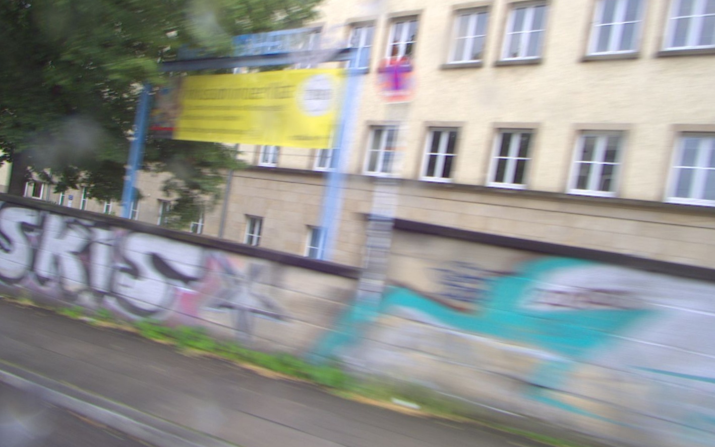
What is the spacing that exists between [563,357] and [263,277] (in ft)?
10.1

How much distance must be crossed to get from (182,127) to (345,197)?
36.2 ft

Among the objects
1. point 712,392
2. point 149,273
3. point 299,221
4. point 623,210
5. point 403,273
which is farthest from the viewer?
point 299,221

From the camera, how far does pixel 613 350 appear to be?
424 centimetres

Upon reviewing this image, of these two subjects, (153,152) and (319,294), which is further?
(153,152)

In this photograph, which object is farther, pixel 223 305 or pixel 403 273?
pixel 223 305

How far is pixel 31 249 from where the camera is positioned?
6.92 metres

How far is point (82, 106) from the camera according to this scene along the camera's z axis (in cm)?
955

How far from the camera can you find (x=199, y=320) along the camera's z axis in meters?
5.76

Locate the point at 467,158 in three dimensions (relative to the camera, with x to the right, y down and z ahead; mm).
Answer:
(3507, -1993, 16541)

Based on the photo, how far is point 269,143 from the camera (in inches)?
272

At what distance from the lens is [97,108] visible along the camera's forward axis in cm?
889

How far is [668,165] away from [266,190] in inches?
548

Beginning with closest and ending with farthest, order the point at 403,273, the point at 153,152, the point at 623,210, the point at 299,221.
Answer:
the point at 403,273 → the point at 153,152 → the point at 623,210 → the point at 299,221

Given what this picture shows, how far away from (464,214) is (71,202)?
24.5 metres

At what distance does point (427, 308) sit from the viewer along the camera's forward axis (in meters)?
4.83

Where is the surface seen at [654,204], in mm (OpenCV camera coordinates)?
(7579, -449, 13512)

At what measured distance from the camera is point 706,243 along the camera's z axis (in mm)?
13033

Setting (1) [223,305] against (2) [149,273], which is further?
(2) [149,273]

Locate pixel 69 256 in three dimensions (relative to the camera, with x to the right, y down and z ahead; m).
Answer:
(-4.03, 0.43, 6.64)

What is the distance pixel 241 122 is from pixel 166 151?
8.65ft

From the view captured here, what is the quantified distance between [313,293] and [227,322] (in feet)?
3.75

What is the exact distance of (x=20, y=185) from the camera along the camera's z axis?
933 centimetres
